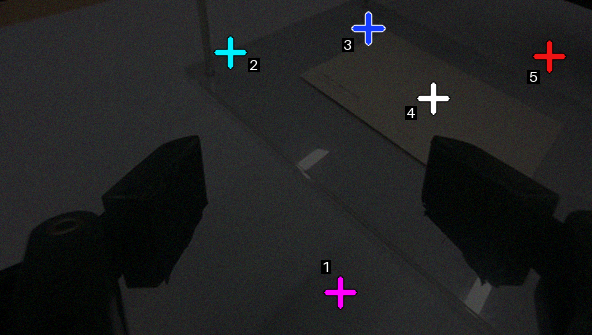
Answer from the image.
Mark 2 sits 27.7cm from the camera.
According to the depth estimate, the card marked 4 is 26.2cm from the camera.
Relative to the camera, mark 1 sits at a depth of 15.4cm.
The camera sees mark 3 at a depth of 33.0cm.
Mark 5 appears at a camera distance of 33.2cm.
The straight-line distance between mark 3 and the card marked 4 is 12.1cm.
